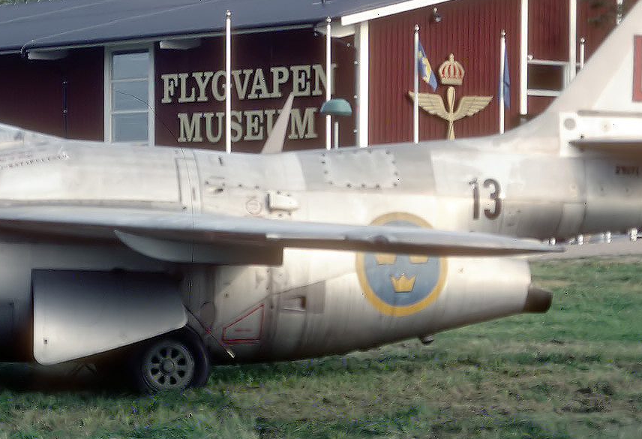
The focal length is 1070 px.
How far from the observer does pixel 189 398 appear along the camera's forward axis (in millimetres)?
10219

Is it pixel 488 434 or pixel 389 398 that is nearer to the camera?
pixel 488 434

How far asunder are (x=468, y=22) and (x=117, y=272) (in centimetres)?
1762

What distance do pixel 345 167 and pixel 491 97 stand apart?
52.6ft

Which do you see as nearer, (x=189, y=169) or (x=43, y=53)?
(x=189, y=169)

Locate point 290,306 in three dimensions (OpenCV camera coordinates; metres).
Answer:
(-0.31, 0.89, 10.88)

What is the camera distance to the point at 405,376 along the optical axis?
1172 centimetres

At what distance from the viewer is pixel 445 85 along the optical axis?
26.1 meters

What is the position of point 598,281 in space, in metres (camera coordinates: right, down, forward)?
(4.99, 1.13, 19.73)

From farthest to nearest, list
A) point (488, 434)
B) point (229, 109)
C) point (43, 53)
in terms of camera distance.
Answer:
point (43, 53), point (229, 109), point (488, 434)

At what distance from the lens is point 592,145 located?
1215cm

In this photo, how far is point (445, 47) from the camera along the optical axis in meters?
25.8

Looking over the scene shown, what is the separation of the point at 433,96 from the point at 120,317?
16.9 m

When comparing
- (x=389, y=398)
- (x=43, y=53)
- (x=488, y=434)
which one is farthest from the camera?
(x=43, y=53)

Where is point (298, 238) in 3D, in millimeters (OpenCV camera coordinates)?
(-189, 159, 9032)

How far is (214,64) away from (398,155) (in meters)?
14.9

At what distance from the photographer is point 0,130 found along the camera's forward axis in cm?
1065

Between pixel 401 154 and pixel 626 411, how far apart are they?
3701 millimetres

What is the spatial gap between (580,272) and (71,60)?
1440 centimetres

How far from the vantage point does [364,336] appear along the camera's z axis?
36.9 feet

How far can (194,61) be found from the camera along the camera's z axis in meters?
26.1

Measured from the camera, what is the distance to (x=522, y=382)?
1118cm

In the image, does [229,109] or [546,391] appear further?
[229,109]
